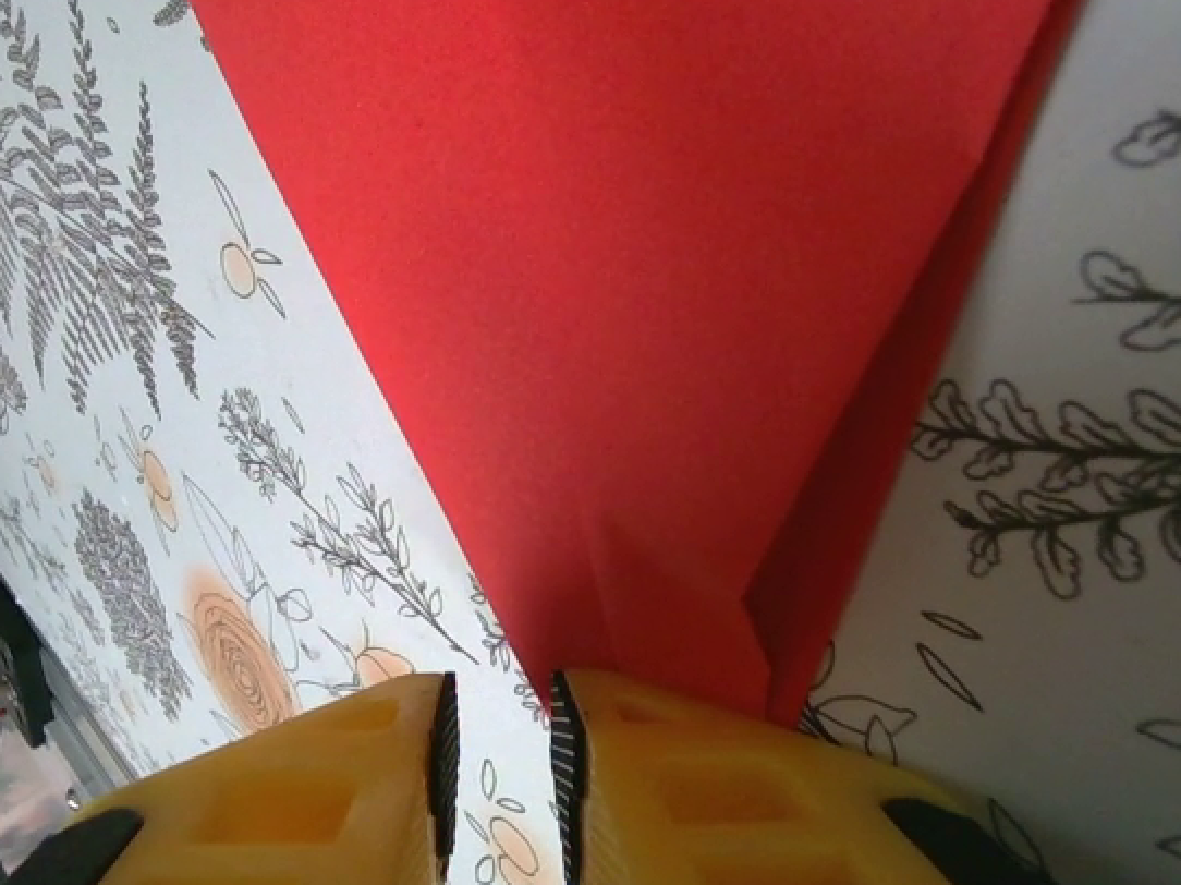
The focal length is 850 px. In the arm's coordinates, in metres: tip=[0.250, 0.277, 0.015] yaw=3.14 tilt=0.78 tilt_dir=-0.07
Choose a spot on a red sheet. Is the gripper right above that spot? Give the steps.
Red sheet: at (639, 147)
Going straight down, the gripper lands at: (544, 682)
Error right in the picture ~ 0.011 m
Error up in the picture ~ 0.060 m
Picture right, in the arm's axes = (cos(yaw), sin(yaw)) = (cos(3.14), sin(3.14)) = (-1.000, 0.002)
Picture up, in the arm's axes = (-sin(yaw), cos(yaw)) = (-0.002, -1.000)
Move = error right * picture right + error up * picture up = 0.011 * (-1.000, 0.002) + 0.060 * (-0.002, -1.000) = (-0.011, -0.060) m
New position = tip + move = (0.250, 0.277) + (-0.011, -0.060) = (0.239, 0.217) m
Length of the move = sqrt((-0.011)**2 + (-0.060)**2) = 0.061 m
Lined up (within 0.02 m)? 0.061 >= 0.02, so no
